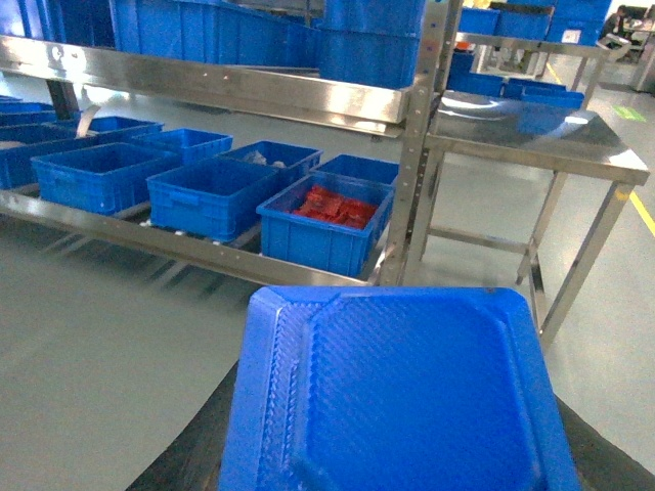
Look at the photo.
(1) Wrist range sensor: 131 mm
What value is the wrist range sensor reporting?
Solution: 131 mm
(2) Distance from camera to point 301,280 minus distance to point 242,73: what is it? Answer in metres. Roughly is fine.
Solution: 0.3 m
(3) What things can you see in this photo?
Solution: There are blue plastic bins, red items in one of them, metal racks and tables, and a smooth blue object up close on a grey floor.
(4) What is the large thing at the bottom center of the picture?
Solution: It is a smooth blue object with rounded corners, seen very close to the camera.
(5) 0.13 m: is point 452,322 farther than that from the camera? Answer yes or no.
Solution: no
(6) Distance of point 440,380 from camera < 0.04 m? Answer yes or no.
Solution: no
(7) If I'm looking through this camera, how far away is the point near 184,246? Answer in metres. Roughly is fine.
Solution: 1.4 m
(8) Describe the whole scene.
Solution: This looks like an indoor work area with a shiny grey floor and metal frames and tables. Many blue containers sit on the racks and tables. A smooth, rounded blue object fills much of the view up close.
